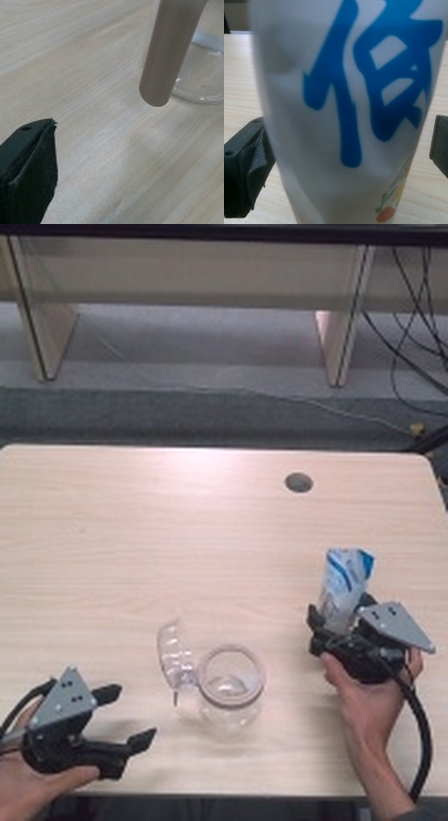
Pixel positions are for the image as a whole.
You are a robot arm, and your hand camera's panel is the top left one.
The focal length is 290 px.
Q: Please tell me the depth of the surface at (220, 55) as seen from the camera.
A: 15.7 centimetres.
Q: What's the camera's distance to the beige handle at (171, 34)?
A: 12.2 centimetres.
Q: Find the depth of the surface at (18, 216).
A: 6.9 centimetres.
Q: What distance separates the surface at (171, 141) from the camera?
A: 16.7 centimetres.
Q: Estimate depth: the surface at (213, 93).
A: 18.0 centimetres.
